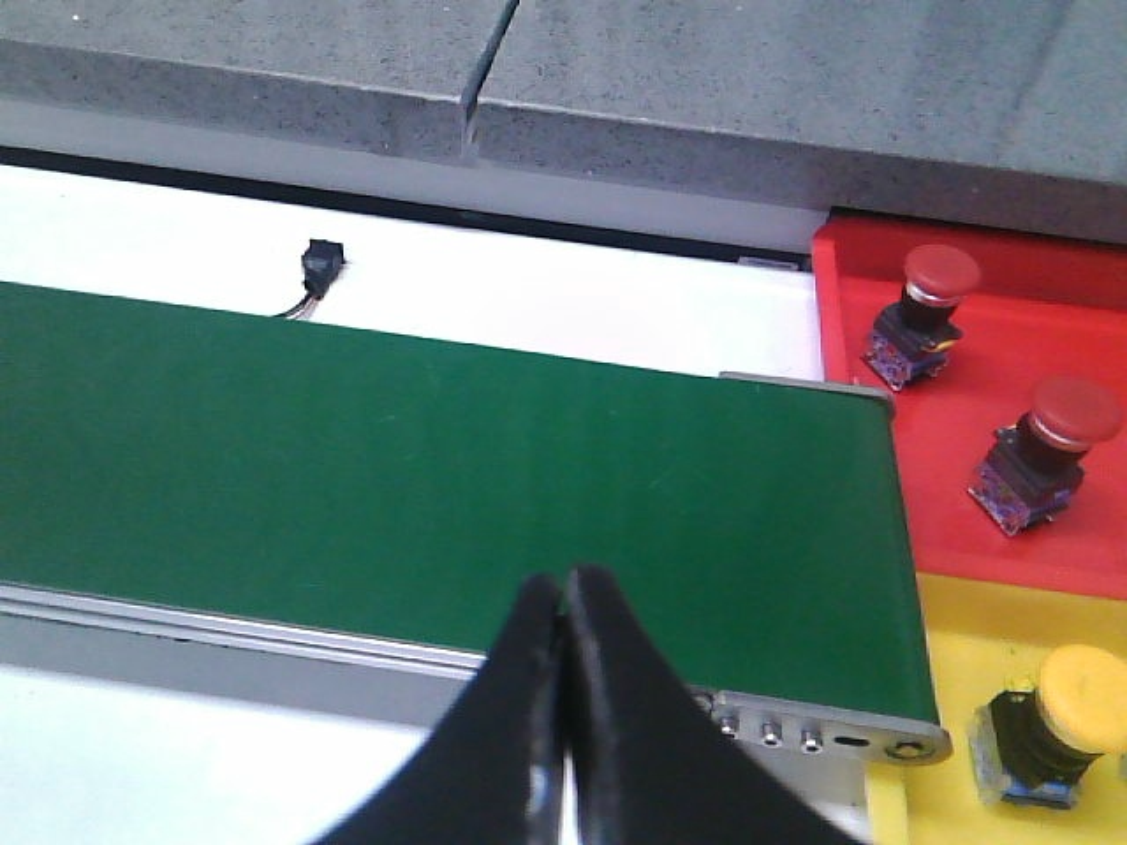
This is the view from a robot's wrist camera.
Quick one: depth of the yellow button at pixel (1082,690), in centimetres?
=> 29.5 centimetres
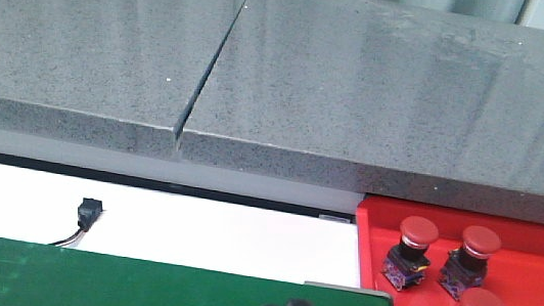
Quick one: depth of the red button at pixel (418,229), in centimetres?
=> 49.7 centimetres
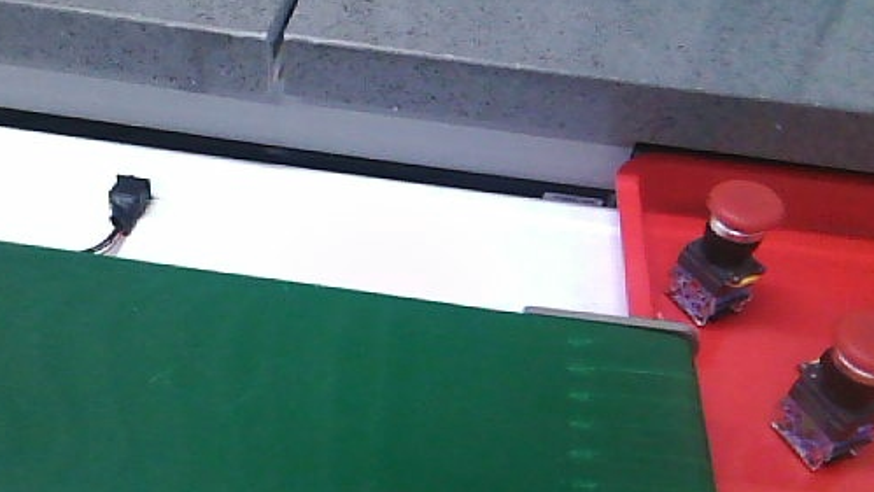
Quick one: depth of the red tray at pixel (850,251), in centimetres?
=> 53.7 centimetres
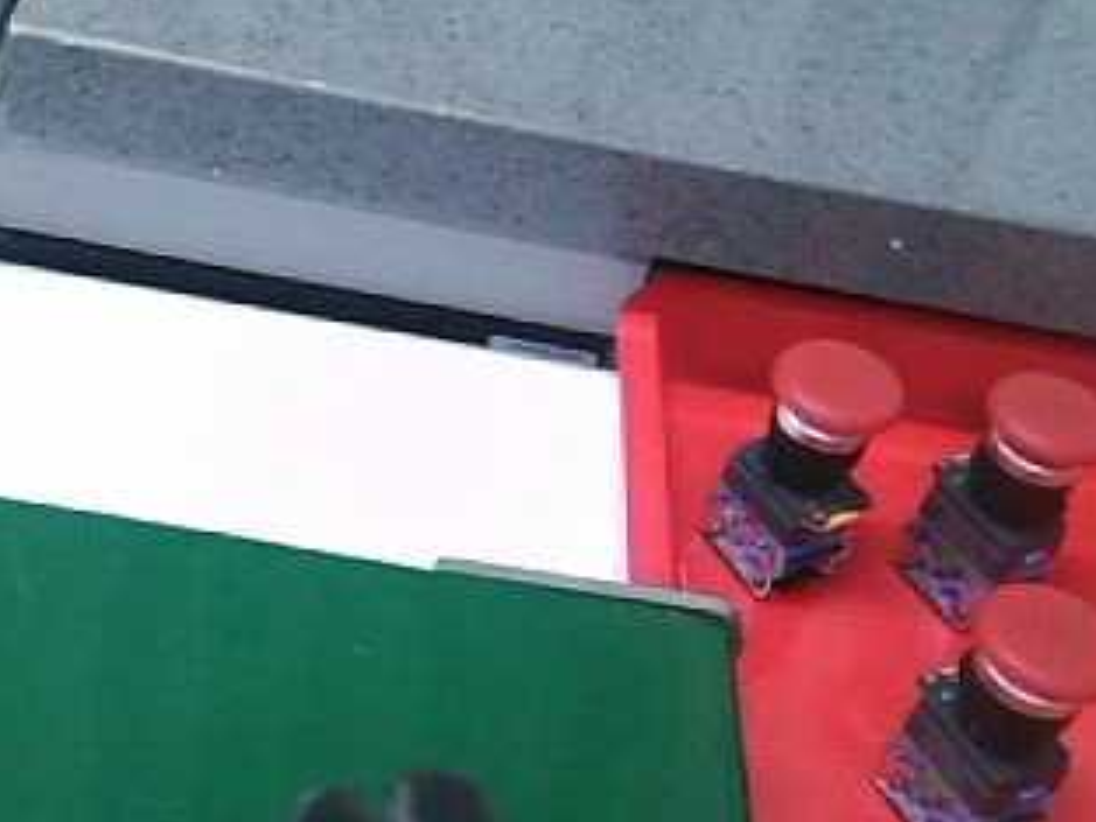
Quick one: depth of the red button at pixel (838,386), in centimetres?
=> 49.0 centimetres
